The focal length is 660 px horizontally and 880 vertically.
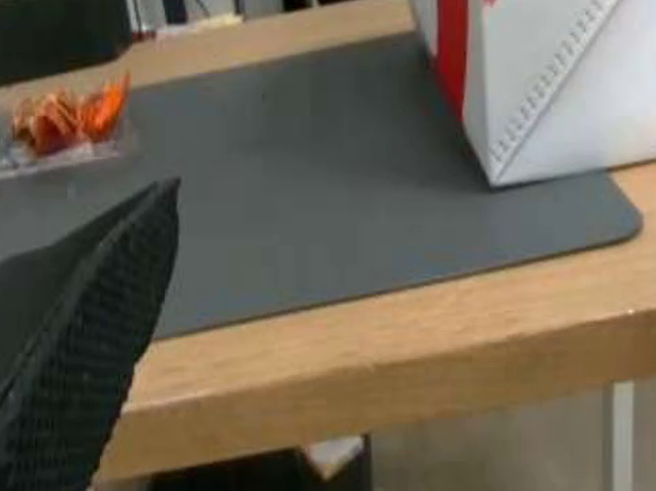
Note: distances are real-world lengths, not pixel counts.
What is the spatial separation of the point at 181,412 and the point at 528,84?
0.181 m

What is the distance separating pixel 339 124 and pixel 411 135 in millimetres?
64

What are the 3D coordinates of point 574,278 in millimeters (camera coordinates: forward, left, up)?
(242, -94, -9)

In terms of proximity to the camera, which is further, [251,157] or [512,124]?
[251,157]

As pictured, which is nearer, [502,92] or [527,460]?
[502,92]

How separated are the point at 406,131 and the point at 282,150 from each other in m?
0.080

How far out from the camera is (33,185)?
45.1 centimetres

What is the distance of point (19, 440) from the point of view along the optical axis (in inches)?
3.05

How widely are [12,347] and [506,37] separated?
247 mm

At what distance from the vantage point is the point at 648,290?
8.88 inches

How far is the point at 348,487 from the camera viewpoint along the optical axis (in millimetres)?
1257

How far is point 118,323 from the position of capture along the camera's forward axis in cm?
10.0

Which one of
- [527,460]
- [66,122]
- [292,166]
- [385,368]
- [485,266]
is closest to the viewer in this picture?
[385,368]

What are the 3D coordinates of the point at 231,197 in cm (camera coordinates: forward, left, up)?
(37.4, 5.3, 2.1)

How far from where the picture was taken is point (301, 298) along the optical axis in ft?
0.895

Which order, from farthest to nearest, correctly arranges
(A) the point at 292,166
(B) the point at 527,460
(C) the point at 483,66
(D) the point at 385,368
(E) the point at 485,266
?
(B) the point at 527,460 → (A) the point at 292,166 → (C) the point at 483,66 → (E) the point at 485,266 → (D) the point at 385,368

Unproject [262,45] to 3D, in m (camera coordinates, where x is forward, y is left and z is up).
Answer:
(0.709, 0.069, 0.163)

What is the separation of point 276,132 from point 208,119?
0.080m

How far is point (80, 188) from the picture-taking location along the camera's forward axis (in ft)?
1.424

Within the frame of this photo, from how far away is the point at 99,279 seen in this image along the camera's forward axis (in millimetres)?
94

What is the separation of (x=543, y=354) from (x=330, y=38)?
0.489 meters

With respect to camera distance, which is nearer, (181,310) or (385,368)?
(385,368)

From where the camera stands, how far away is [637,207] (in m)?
0.273
